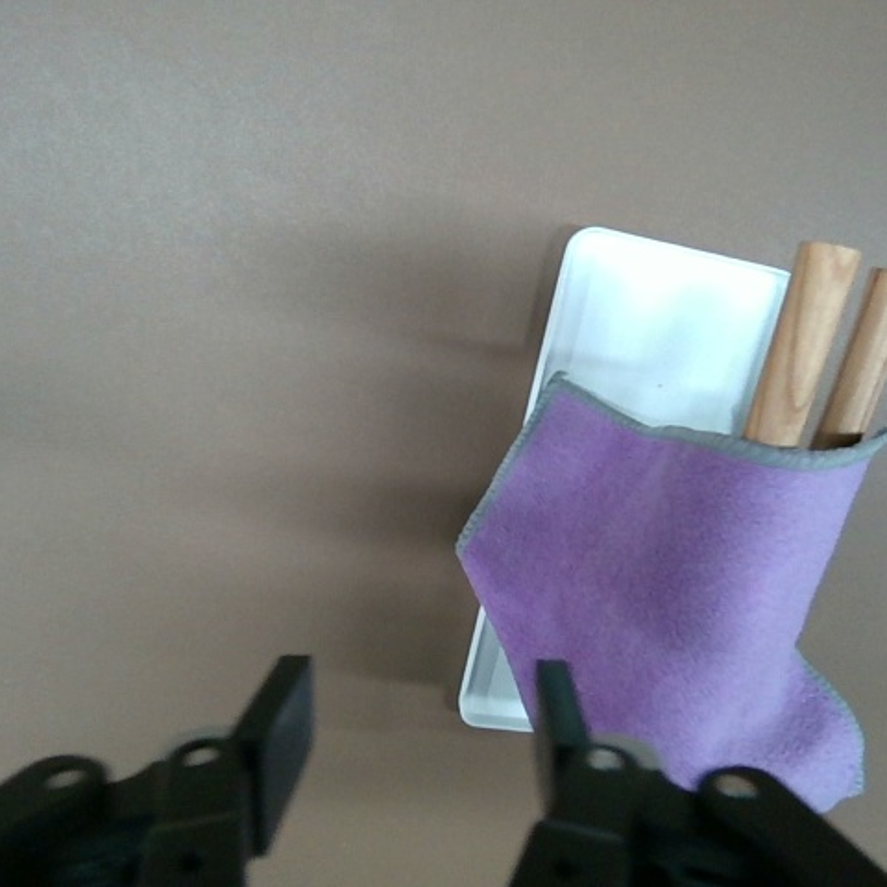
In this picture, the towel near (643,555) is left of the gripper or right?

Looks like right.

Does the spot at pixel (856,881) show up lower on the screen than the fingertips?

Yes.

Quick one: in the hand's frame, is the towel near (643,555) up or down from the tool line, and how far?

It's 0.9 in up.

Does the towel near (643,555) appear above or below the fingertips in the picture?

In the picture, the towel near (643,555) is above the fingertips.

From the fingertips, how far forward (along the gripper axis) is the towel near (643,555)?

Close to 2.7 in.

